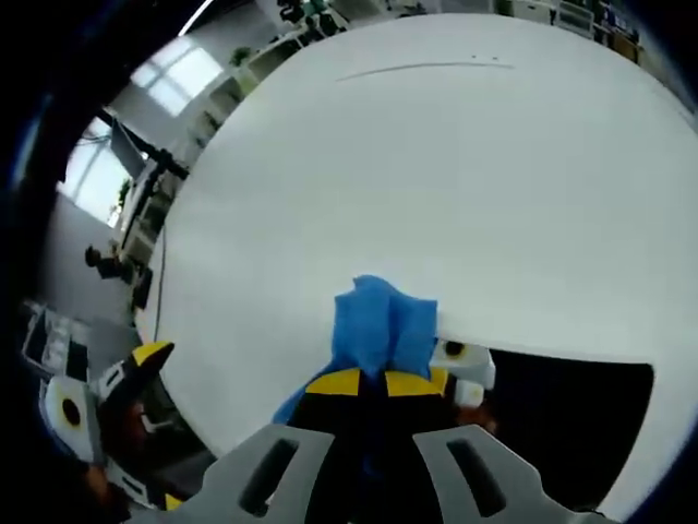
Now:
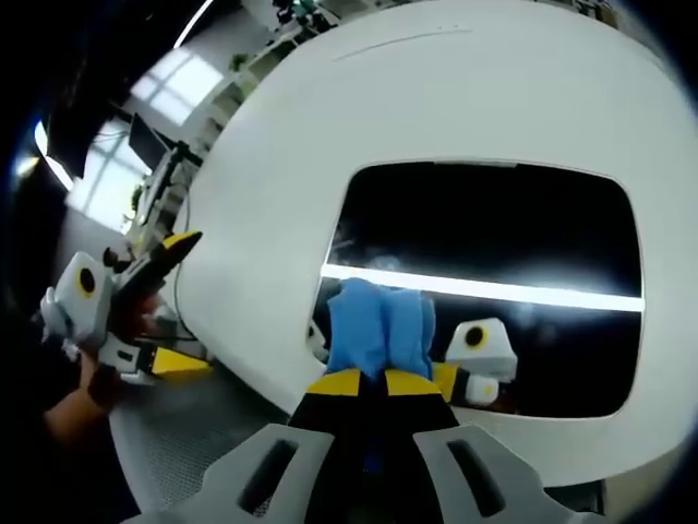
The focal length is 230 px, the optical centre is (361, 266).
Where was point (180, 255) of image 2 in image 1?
[155, 364]
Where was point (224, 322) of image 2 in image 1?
[213, 424]
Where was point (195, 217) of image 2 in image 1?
[170, 264]
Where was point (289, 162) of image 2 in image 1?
[273, 251]
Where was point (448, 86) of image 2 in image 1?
[502, 177]
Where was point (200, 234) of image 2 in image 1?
[172, 340]
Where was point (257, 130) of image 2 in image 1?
[239, 167]
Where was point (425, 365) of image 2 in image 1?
on the gripper
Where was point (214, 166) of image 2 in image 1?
[192, 198]
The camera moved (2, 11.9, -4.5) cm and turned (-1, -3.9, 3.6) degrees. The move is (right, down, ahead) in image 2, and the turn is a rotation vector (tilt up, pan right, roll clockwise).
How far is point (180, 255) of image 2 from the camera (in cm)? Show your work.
Match in image 1: (155, 364)
Lens distortion: too large to triangulate
Depth ≈ 20.4 cm
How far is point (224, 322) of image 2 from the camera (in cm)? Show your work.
Match in image 1: (213, 424)
Lens distortion: too large to triangulate
Depth ≈ 23.3 cm
